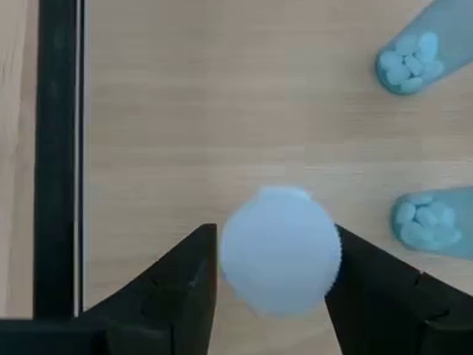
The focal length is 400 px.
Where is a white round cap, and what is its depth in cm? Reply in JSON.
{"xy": [279, 247], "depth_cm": 8.2}
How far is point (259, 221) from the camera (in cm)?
8.2
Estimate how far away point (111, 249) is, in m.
0.141
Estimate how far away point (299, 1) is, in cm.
15.6
